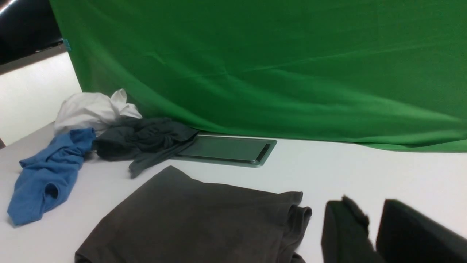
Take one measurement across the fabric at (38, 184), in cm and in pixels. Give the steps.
Actual span ~ 22.3 cm
Edge pixels: (9, 205), (91, 146)
Apparent span = sqrt((91 - 9)**2 + (205 - 146)**2) = 101 px
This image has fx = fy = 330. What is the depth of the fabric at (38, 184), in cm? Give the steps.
Distance from the camera = focal length * actual span / apparent span = 330 * 22.3 / 101 = 72.9 cm
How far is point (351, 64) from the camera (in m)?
0.642
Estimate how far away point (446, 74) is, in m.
0.584
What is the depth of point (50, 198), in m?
0.706
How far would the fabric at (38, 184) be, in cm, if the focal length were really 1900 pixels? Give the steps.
Distance from the camera = focal length * actual span / apparent span = 1900 * 22.3 / 101 = 419.5 cm
